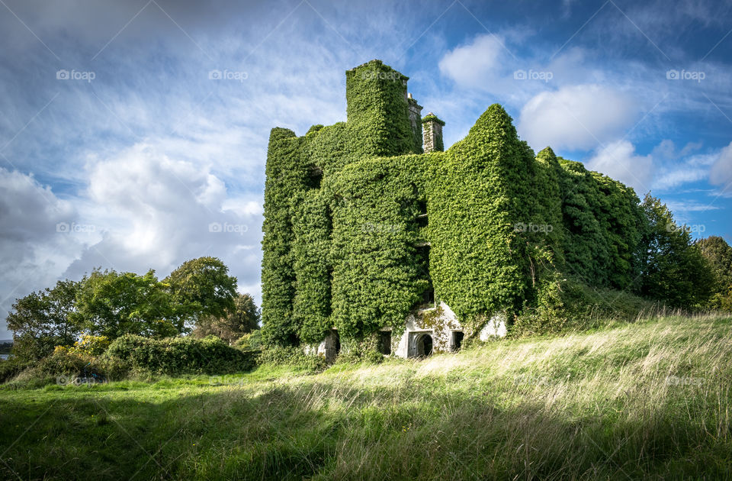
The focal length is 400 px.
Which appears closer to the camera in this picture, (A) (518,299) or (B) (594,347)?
(B) (594,347)

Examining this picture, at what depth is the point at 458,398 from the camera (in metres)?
7.34

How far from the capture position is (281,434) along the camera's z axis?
641 centimetres

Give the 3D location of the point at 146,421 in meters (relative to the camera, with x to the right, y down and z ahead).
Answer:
(-4.92, 4.03, 9.00)

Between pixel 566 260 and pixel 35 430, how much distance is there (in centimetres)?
2244

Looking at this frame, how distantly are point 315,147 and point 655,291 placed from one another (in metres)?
24.0

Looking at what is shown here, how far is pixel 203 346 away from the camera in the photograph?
22.3m

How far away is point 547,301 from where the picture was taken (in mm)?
16266

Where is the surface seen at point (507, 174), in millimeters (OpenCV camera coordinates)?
(6369, -2970, 18125)

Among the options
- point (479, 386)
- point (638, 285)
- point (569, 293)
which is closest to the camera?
point (479, 386)

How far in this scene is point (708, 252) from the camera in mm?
40281

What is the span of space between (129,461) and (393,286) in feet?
45.9

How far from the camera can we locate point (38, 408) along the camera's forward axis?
898cm

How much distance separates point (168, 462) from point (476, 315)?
13599 millimetres

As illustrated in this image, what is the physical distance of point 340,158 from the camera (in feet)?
77.9

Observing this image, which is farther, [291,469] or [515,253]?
[515,253]

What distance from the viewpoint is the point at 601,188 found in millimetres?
26375

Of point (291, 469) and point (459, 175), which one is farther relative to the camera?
point (459, 175)

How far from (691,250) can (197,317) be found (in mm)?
38269

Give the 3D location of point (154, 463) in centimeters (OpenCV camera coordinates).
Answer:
(-347, 366, 660)

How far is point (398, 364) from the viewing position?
1491 cm

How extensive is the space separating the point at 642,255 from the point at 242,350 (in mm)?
27205

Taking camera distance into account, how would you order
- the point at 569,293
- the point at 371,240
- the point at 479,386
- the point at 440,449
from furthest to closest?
the point at 371,240 > the point at 569,293 > the point at 479,386 > the point at 440,449
